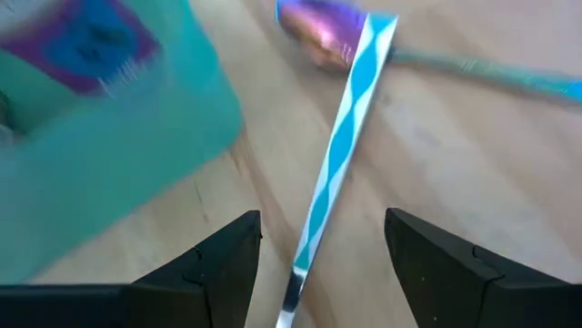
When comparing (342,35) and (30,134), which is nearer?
(342,35)

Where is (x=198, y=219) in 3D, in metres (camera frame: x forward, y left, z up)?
(0.137, 0.044, -0.024)

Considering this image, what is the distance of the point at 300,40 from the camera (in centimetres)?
13.8

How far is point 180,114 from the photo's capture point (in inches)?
6.25

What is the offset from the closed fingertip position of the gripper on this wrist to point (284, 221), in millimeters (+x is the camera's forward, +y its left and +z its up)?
(18, 14, -5)

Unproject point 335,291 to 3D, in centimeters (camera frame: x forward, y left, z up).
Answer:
(11.4, -1.6, -4.8)

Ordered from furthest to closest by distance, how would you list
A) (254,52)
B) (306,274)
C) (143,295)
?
1. (254,52)
2. (306,274)
3. (143,295)

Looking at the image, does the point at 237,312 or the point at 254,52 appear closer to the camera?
the point at 237,312

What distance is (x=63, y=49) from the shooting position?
0.337 feet

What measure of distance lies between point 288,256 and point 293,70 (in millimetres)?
92

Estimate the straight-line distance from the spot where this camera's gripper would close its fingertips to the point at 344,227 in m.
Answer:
0.02

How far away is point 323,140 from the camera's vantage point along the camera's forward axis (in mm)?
136

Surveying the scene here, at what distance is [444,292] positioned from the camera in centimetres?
7.0

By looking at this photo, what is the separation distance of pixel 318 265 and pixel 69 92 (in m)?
0.18

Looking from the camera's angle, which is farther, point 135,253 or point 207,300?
point 135,253

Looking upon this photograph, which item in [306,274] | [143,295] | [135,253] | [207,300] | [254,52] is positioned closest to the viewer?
[143,295]

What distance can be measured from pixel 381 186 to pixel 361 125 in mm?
28

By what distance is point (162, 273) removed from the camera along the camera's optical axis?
6.2 centimetres

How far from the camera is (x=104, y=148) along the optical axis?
0.16 meters

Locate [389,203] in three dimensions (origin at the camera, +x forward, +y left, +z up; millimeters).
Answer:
(120, -39, -15)

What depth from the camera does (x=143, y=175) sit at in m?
0.15

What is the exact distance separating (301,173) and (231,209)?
0.118 ft

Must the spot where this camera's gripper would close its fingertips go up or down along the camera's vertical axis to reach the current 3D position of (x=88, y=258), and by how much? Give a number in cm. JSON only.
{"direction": "down", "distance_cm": 2.6}

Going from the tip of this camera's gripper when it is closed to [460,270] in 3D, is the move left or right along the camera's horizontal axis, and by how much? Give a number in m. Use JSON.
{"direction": "right", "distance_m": 0.027}

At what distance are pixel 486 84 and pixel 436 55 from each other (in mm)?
26

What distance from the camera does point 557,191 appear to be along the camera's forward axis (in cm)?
10.8

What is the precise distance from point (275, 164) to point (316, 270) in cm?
5.0
